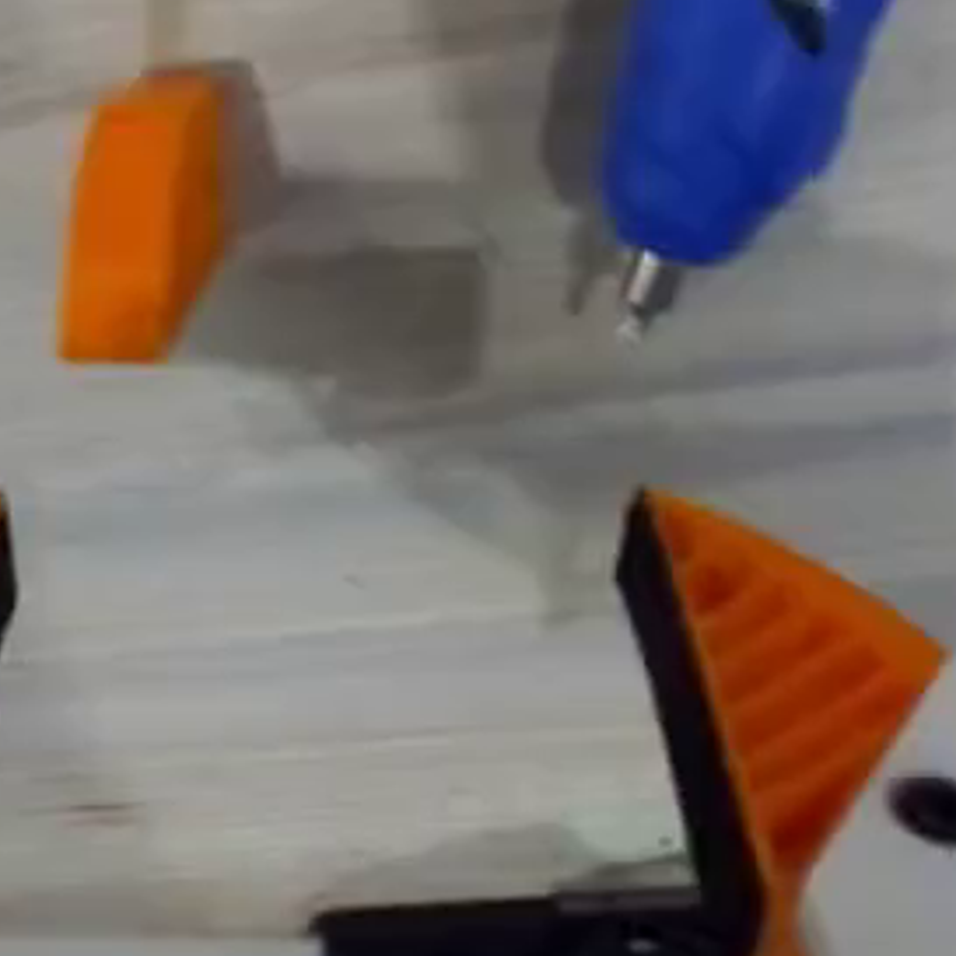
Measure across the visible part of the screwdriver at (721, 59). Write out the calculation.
Actual span ~ 4.7 cm
Endpoints: (624, 17), (846, 114)
Span in pixels = sqrt((846 - 624)**2 + (114 - 17)**2) = 242 px
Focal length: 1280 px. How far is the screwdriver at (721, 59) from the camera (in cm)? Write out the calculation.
Depth = focal length * actual span / span in pixels = 1280 * 4.7 / 242 = 24.9 cm
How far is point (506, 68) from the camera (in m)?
0.288
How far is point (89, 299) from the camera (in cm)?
22.9
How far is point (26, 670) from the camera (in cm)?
36.8
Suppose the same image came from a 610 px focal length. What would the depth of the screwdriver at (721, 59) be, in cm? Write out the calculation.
Depth = focal length * actual span / span in pixels = 610 * 4.7 / 242 = 11.8 cm
